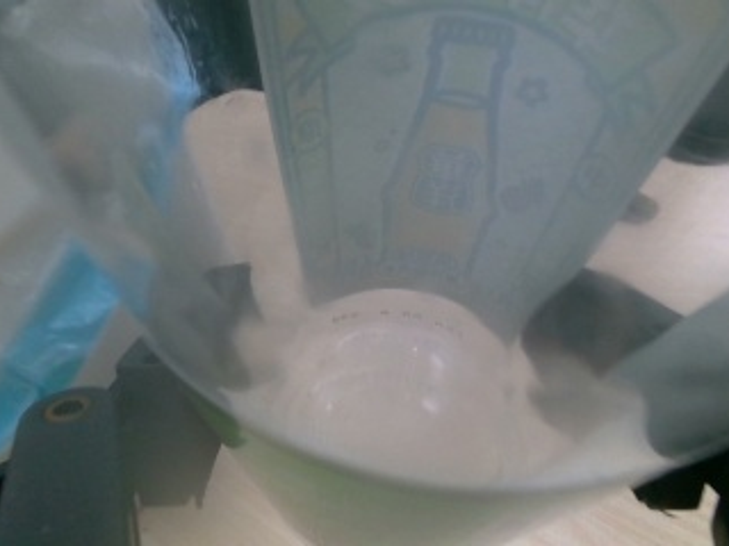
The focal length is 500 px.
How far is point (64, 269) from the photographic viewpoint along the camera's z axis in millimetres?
174

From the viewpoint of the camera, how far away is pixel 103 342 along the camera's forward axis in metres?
0.179

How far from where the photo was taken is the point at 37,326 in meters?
0.171

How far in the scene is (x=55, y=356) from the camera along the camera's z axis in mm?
174

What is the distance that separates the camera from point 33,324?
17.0 centimetres

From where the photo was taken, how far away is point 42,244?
170 mm

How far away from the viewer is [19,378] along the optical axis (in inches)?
6.73

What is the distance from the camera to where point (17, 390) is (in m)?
0.172
